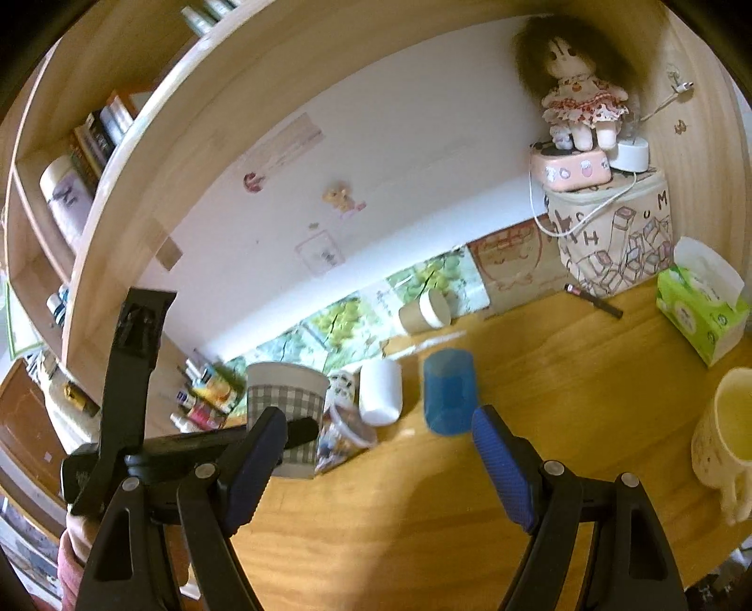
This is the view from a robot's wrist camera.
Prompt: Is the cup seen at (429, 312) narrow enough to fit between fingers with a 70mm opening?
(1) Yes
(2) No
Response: (1) Yes

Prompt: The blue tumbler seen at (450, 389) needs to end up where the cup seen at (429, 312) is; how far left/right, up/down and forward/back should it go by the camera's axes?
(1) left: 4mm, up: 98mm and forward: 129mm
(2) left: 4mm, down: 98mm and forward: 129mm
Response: (1) left: 4mm, up: 98mm and forward: 129mm

